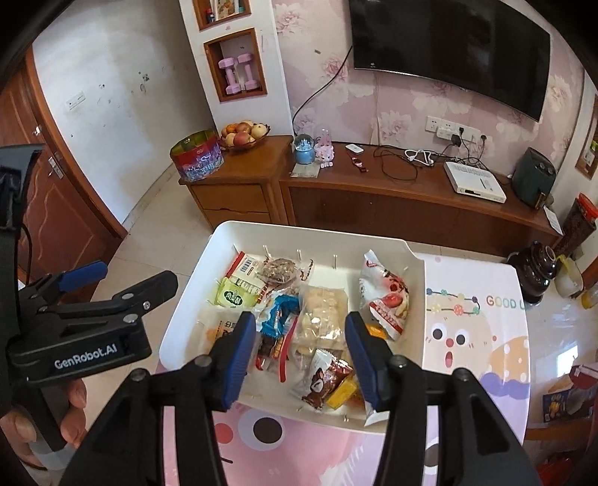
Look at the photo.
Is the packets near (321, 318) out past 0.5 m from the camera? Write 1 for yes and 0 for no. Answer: 0
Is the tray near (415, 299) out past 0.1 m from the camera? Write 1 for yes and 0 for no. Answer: 1
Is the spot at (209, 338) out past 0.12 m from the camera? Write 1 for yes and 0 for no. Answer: 1
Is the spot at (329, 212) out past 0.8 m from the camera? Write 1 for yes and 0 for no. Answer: 1
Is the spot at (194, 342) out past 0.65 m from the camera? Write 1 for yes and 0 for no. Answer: 0
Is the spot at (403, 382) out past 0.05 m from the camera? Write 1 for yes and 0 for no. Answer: 1
